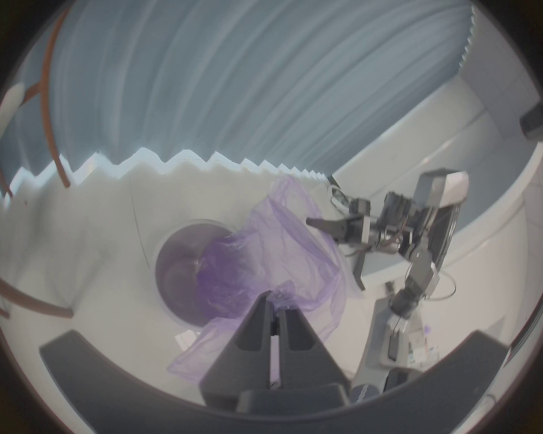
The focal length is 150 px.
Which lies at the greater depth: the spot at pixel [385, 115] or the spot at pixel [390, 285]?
spot at pixel [390, 285]

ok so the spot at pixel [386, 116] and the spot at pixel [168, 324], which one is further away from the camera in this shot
spot at pixel [386, 116]

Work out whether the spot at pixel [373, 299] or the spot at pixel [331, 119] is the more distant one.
spot at pixel [373, 299]

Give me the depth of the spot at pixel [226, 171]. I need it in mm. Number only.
822

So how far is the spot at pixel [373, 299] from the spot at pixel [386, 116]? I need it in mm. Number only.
1944

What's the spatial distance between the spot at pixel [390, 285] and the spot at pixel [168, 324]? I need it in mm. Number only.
2540

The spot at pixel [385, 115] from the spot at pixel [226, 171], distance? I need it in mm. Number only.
1658

